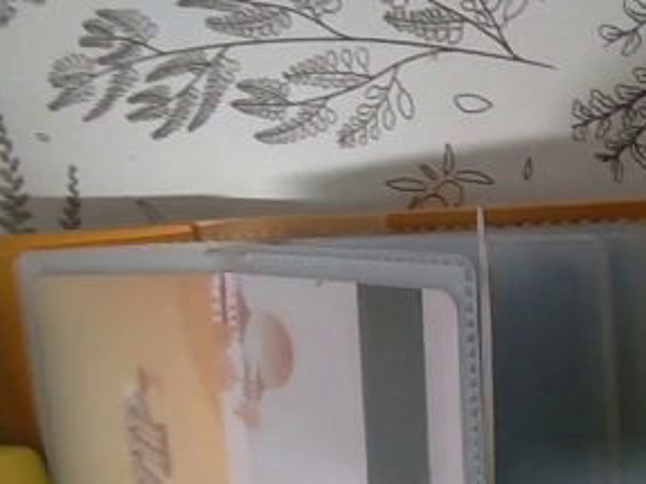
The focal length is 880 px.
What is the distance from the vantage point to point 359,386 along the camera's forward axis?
0.445 feet

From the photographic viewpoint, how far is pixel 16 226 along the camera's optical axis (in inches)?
8.35

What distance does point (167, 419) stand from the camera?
168 millimetres

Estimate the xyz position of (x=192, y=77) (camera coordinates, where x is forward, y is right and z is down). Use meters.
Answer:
(0.178, -0.024, -0.031)

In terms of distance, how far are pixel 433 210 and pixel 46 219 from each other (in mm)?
97

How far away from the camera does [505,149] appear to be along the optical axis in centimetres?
14.2

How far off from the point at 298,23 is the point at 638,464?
96 mm

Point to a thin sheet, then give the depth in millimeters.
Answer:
(482,437), 123 millimeters

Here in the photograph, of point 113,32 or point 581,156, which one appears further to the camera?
point 113,32

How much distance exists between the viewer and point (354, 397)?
13.7 cm

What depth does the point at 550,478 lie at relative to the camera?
124mm

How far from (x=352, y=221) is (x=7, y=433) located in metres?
0.096

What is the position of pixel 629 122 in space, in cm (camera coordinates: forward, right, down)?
(13.0, 4.6, -1.8)

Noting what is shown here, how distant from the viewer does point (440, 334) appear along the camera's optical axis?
0.126m

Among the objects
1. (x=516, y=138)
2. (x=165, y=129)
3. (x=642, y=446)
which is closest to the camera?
(x=642, y=446)

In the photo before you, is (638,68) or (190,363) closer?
(638,68)

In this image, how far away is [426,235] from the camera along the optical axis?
0.137m
